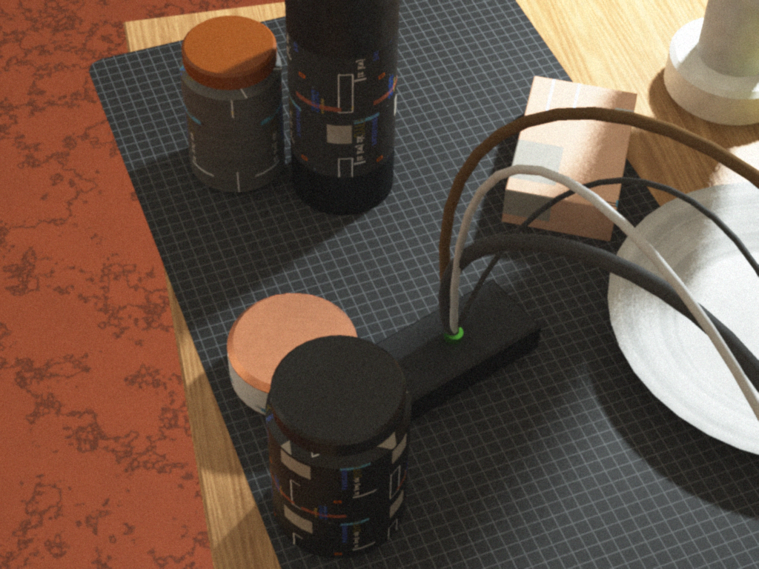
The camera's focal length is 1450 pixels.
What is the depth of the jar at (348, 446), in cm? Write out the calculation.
True size ≈ 7.9 cm
Edges: (268, 446), (408, 446)
Size in the image = 408 - 268 = 140 px
Distance from the camera = focal length * true size / size in the image = 1450 * 7.9 / 140 = 81.8 cm
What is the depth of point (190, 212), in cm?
106.0
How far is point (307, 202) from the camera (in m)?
1.065
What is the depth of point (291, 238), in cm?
104.5
